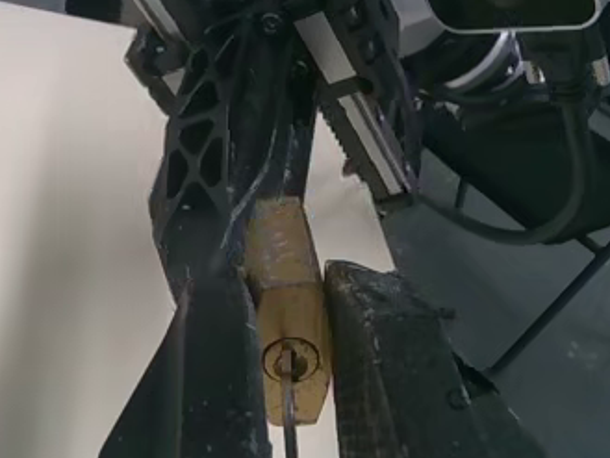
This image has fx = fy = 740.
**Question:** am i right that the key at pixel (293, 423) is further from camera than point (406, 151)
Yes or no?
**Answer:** no

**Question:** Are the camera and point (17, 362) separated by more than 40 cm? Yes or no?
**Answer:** no

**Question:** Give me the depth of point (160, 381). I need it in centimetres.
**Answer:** The camera is 7.2 cm from point (160, 381).

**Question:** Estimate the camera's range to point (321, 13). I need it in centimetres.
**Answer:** Roughly 15.6 cm.

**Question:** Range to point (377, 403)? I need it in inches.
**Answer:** About 2.8 in from the camera.

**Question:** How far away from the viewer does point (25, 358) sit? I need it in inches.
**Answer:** The camera is 10.8 in from point (25, 358).

